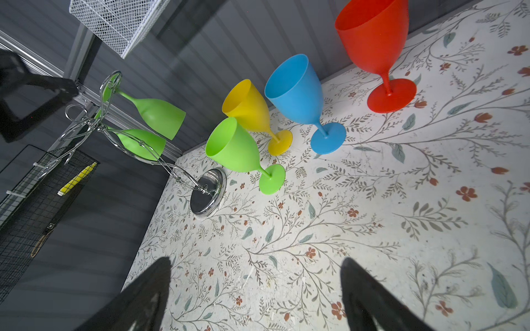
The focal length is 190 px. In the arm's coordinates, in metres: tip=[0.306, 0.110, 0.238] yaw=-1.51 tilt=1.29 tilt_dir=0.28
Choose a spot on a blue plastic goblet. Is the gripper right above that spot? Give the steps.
Blue plastic goblet: pixel (289, 98)
Going straight down, the gripper lands at: (366, 311)
Offset right in the image: about 0.019 m (measured parallel to the ground, though from here the point appears left of the landing spot)
Offset up in the image: about 0.226 m
Image right, in the arm's axes = (cos(yaw), sin(yaw)) = (cos(-1.51), sin(-1.51)) = (0.061, -0.998)
Image up, in the arm's axes = (-sin(yaw), cos(yaw)) = (0.998, 0.061)
Move = offset right * image right + offset up * image up = 0.019 * (0.061, -0.998) + 0.226 * (0.998, 0.061) = (0.227, -0.005) m
Goal = tip + move = (0.306, 0.110) + (0.227, -0.005) = (0.533, 0.105) m
Distance to move = sqrt(0.227^2 + (-0.005)^2) = 0.227 m
Lined up (within 0.02 m)? 0.227 >= 0.02, so no
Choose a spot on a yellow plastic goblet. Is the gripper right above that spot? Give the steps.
Yellow plastic goblet: pixel (243, 105)
Going straight down, the gripper lands at: (366, 311)
Offset right in the image: about -0.070 m
Offset up in the image: about 0.291 m
Image right, in the arm's axes = (cos(yaw), sin(yaw)) = (cos(-1.51), sin(-1.51)) = (0.061, -0.998)
Image up, in the arm's axes = (-sin(yaw), cos(yaw)) = (0.998, 0.061)
Move = offset right * image right + offset up * image up = -0.070 * (0.061, -0.998) + 0.291 * (0.998, 0.061) = (0.286, 0.088) m
Goal = tip + move = (0.306, 0.110) + (0.286, 0.088) = (0.592, 0.198) m
Distance to move = sqrt(0.286^2 + 0.088^2) = 0.299 m
Lined up (within 0.02 m)? 0.299 >= 0.02, so no
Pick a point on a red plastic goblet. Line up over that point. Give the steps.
Red plastic goblet: pixel (370, 23)
Going straight down, the gripper lands at: (366, 311)
Offset right in the image: about 0.142 m
Offset up in the image: about 0.243 m
Image right, in the arm's axes = (cos(yaw), sin(yaw)) = (cos(-1.51), sin(-1.51)) = (0.061, -0.998)
Image up, in the arm's axes = (-sin(yaw), cos(yaw)) = (0.998, 0.061)
Move = offset right * image right + offset up * image up = 0.142 * (0.061, -0.998) + 0.243 * (0.998, 0.061) = (0.251, -0.127) m
Goal = tip + move = (0.306, 0.110) + (0.251, -0.127) = (0.557, -0.017) m
Distance to move = sqrt(0.251^2 + (-0.127)^2) = 0.281 m
Lined up to begin with (within 0.02 m)? 0.281 >= 0.02, so no
